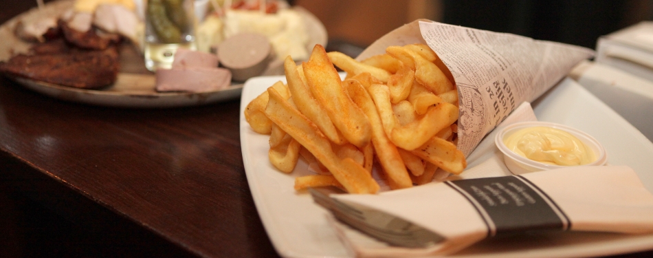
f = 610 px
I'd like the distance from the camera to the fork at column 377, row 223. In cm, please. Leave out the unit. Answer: 30.6
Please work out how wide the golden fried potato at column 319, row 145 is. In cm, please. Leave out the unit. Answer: 1.2
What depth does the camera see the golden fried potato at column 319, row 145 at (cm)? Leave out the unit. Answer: 36.4
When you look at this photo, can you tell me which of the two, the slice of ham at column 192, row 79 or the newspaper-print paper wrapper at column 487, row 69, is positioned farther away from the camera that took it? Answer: slice of ham
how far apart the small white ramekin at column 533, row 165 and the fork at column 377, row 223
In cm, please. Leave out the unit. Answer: 14.1
